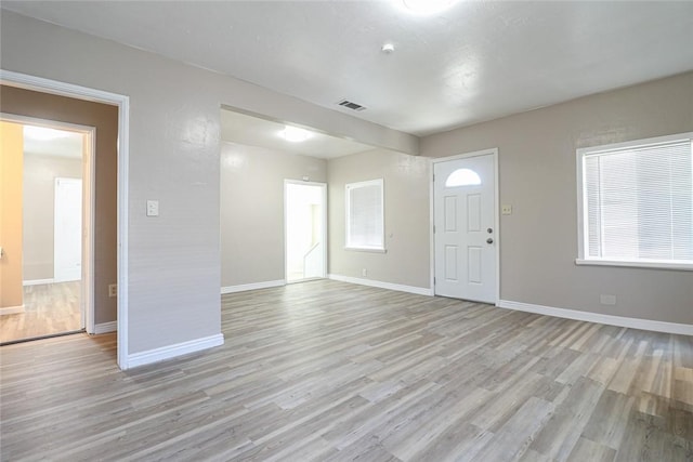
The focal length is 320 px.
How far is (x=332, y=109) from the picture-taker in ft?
13.4

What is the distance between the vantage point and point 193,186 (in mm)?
2957

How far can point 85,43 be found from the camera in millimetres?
2436

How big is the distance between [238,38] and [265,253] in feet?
13.9

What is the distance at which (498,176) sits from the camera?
4559mm

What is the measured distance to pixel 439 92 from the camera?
3.64 m

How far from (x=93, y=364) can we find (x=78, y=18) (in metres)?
2.72

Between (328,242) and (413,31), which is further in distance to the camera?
(328,242)

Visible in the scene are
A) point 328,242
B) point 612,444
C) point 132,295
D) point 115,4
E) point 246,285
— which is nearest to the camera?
point 612,444

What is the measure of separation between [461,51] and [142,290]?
3.44 m

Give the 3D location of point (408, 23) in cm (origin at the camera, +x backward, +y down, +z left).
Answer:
(-236, -156, -47)

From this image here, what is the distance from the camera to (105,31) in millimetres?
2439

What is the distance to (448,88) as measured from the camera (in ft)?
11.6

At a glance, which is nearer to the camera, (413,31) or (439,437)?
(439,437)

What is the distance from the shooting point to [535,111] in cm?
420

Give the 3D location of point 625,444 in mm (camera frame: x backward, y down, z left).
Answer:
(-1685, 1139, -1489)

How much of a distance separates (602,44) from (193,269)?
4106 mm

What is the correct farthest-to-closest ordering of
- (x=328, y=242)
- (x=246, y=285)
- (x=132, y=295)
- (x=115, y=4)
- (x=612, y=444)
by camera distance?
(x=328, y=242), (x=246, y=285), (x=132, y=295), (x=115, y=4), (x=612, y=444)

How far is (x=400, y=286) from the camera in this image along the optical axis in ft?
19.2

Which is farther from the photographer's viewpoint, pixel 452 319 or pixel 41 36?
pixel 452 319

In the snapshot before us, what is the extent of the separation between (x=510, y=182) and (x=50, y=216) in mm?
8813

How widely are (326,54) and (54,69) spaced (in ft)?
6.74

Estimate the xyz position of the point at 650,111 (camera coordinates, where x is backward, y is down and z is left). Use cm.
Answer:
(-342, -129, -330)
